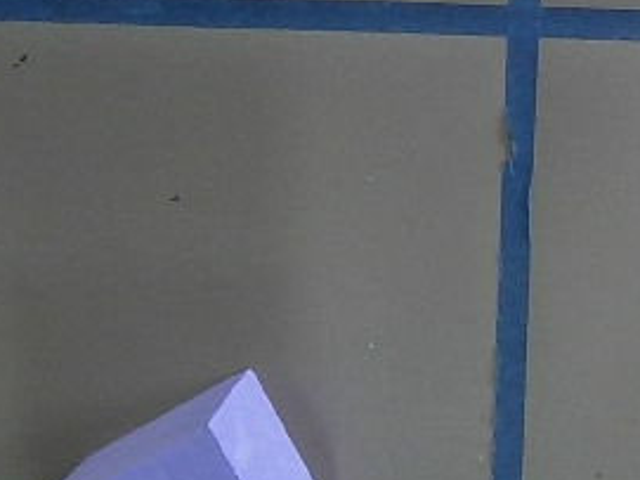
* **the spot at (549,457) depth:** 14 in
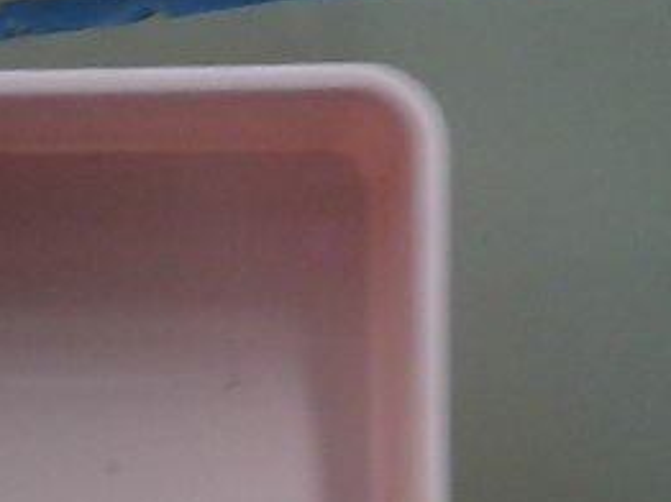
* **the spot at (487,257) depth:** 12 in
